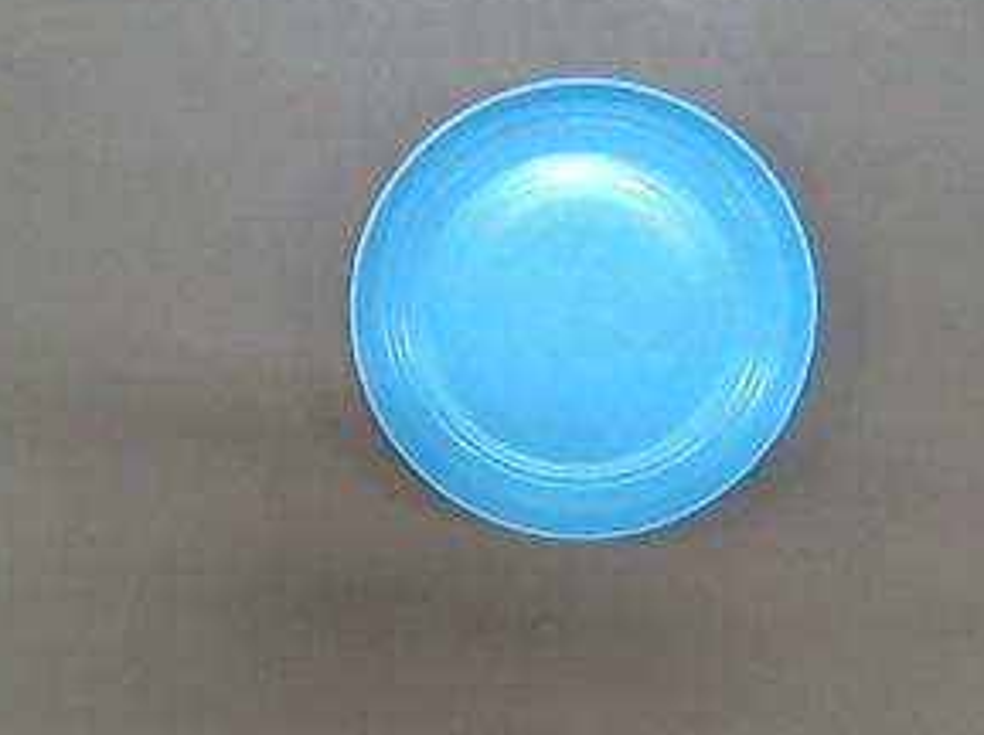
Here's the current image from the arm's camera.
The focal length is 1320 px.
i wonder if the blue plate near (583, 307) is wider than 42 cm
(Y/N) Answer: N
